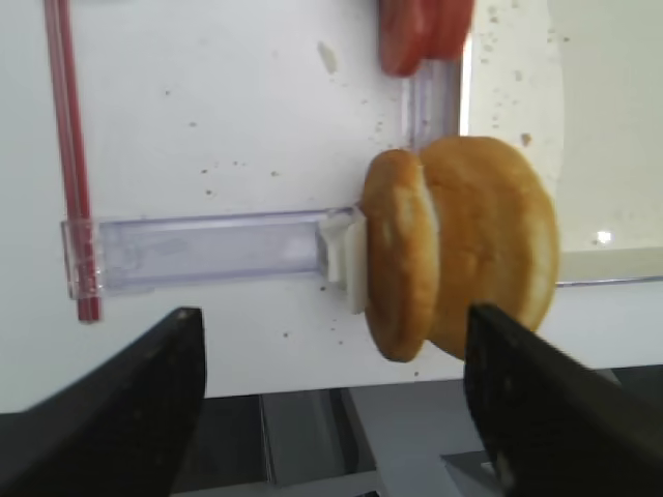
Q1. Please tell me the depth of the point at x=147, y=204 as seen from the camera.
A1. Approx. 0.252 meters

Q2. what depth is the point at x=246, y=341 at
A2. Approx. 0.270 meters

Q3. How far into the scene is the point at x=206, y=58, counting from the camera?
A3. Approx. 0.241 meters

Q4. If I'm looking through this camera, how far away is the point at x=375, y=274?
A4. Approx. 0.209 meters

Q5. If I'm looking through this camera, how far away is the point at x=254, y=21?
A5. Approx. 0.239 meters

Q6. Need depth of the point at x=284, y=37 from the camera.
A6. Approx. 0.242 meters

